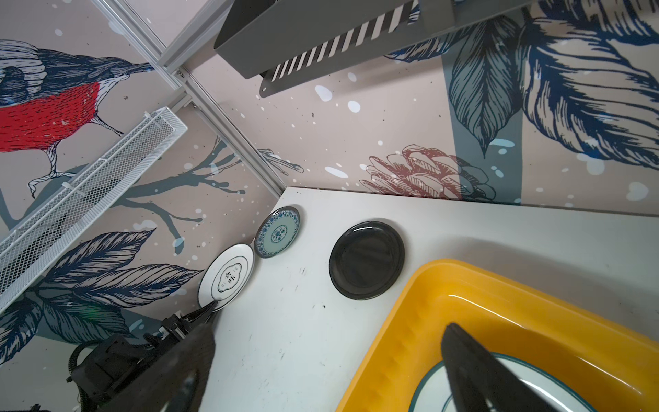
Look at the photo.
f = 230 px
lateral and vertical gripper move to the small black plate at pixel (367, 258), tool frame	7 cm to the right, 20 cm down.
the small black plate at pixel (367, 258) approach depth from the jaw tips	29 cm.
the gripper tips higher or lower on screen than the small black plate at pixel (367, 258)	Lower.
